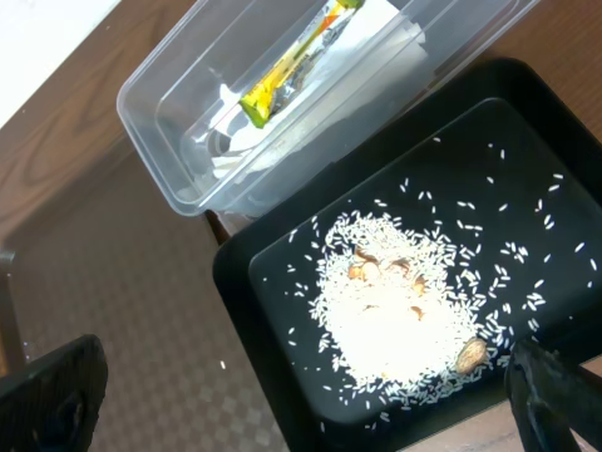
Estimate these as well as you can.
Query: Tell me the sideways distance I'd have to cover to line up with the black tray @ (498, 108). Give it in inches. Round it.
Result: right 6 in
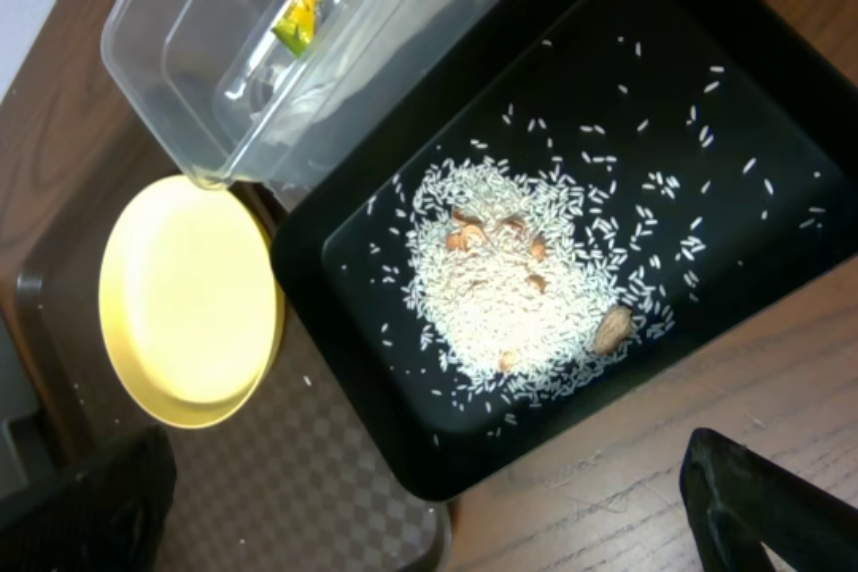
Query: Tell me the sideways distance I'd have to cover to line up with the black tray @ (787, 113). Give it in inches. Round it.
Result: right 7 in
